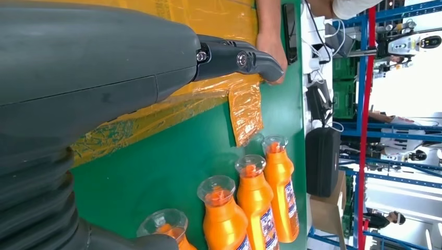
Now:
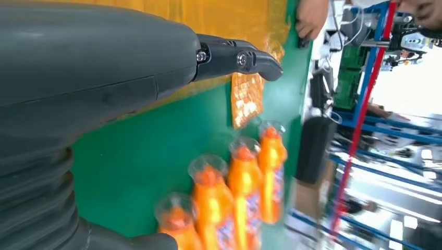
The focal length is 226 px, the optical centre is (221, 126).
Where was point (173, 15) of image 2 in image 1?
hidden
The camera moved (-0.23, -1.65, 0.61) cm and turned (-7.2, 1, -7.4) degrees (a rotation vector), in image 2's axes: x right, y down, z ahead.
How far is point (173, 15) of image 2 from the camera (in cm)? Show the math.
Same point in image 1: hidden, so can't triangulate
Depth ≈ 29.0 cm
